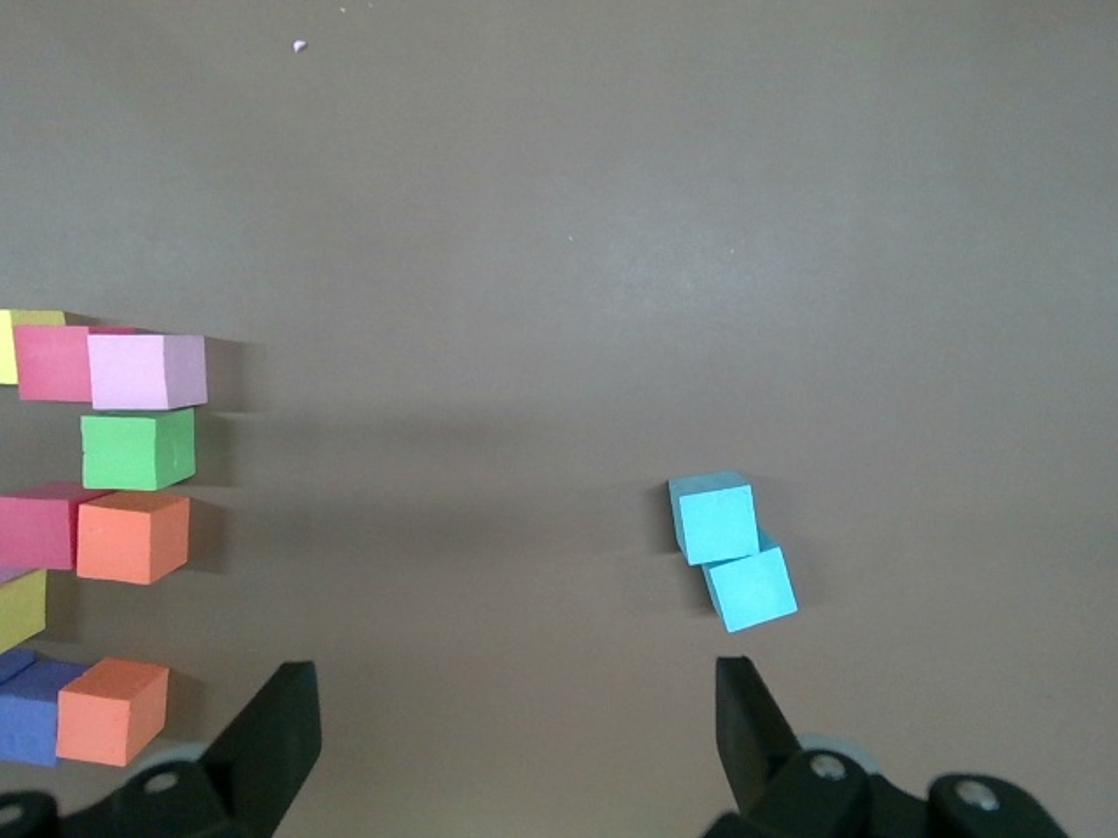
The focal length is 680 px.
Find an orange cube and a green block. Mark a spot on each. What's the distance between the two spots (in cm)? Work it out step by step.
Orange cube: at (114, 707), depth ≈ 56.5 cm
Green block: at (142, 453), depth ≈ 53.5 cm
Gap across the image ≈ 22.1 cm
Depth gap = 56.5 − 53.5 = 3.0 cm
Straight-line distance = √(gap across the image² + depth gap²) = √(22.1² + 3.0²) = 22.3 cm
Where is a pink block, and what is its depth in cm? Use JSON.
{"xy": [37, 515], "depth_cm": 54.3}
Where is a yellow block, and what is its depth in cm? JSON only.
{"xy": [13, 318], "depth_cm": 52.6}
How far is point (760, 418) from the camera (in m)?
0.593
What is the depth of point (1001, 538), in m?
0.606
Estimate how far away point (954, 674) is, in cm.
62.3
